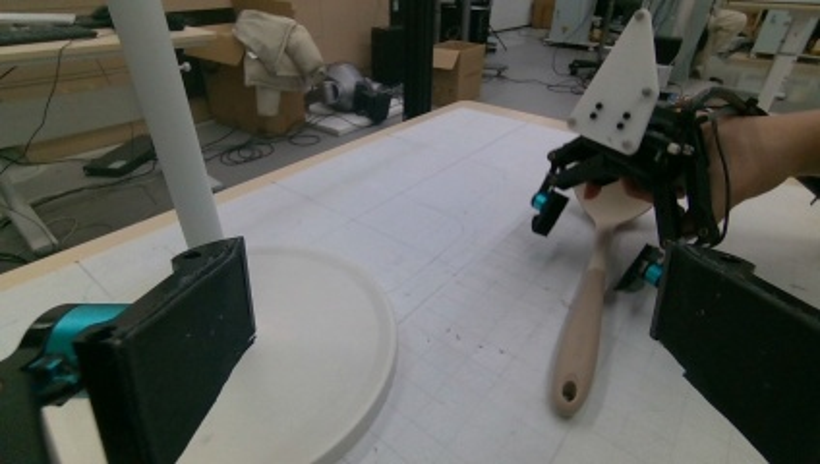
Can you confirm whether the wooden handle near 577,356 is wider than 0.01 m? Return JSON.
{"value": true}
If a person carried the spoon near 614,207 to the wooden handle near 577,356, would they be moving it farther from the camera or closer to the camera? Return JSON.
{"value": "closer"}
Vertically in the image, from the spoon near 614,207 to the wooden handle near 577,356: up or down? Return JSON.
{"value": "down"}
